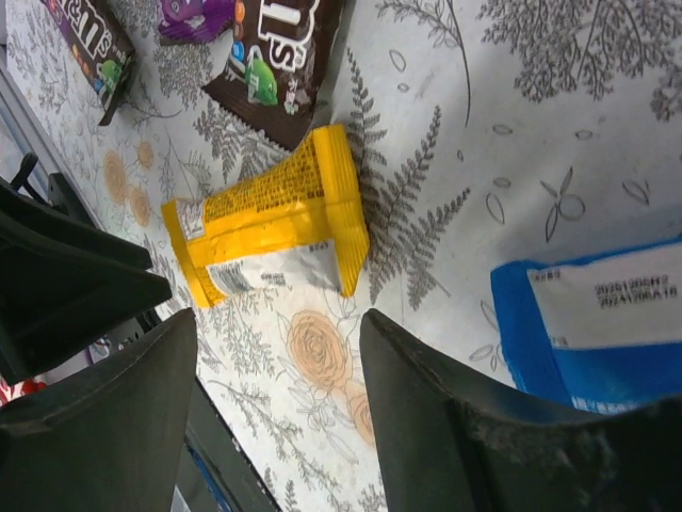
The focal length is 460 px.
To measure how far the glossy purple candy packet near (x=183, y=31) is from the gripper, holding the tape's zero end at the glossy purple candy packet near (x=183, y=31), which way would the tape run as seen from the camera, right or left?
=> right
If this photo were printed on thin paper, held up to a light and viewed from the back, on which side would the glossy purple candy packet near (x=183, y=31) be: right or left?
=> right
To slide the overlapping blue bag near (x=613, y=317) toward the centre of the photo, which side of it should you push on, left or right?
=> right
